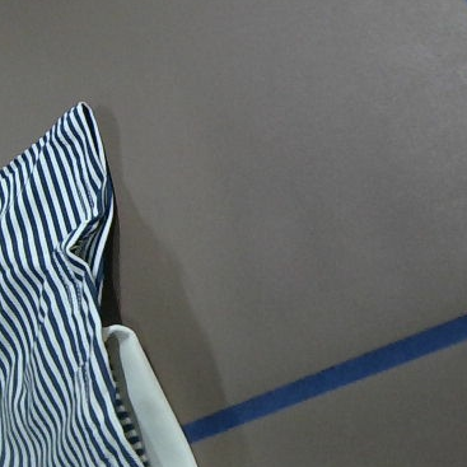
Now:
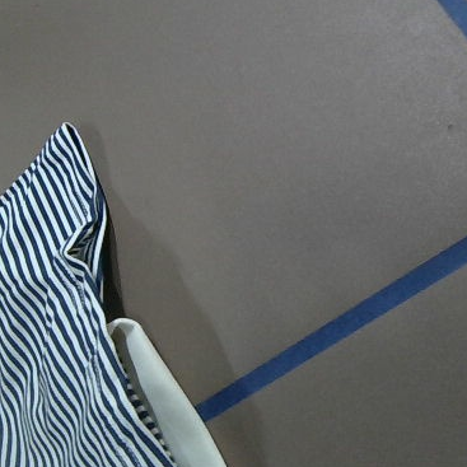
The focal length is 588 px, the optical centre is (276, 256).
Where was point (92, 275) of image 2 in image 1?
[92, 275]
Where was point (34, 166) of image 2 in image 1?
[43, 142]
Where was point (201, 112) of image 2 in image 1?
[227, 119]
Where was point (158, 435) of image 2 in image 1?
[141, 451]
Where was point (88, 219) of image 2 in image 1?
[94, 213]
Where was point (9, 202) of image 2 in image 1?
[12, 176]
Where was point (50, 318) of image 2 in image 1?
[43, 312]
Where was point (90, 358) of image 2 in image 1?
[81, 364]
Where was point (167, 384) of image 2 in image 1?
[157, 401]
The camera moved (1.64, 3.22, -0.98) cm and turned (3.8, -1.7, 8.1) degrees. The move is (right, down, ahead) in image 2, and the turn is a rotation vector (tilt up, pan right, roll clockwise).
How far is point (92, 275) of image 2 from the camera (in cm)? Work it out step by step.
Same point in image 1: (92, 275)
Lens distortion: small
Without the rotation = (92, 275) rotated by (-3.8, 1.7, -8.1) degrees = (117, 338)
Parallax in y = 338 - 275 = 63 px
Pixels from centre = 338 - 256 = 82 px
Depth = (focal length * move down - pixels from centre * move ahead) / parallax = (588 * 3.22 - 82 * (-0.98)) / 63 = (1893.36 - (-80.36)) / 63 = 1973.72 / 63 = 31.3 cm
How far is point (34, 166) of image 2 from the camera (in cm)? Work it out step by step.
Same point in image 1: (43, 142)
Lens distortion: small
Without the rotation = (43, 142) rotated by (-3.8, 1.7, -8.1) degrees = (54, 215)
Parallax in y = 215 - 166 = 49 px
Pixels from centre = 215 - 256 = -41 px
Depth = (focal length * move down - pixels from centre * move ahead) / parallax = (588 * 3.22 - (-41) * (-0.98)) / 49 = (1893.36 - 40.18) / 49 = 1853.18 / 49 = 37.8 cm
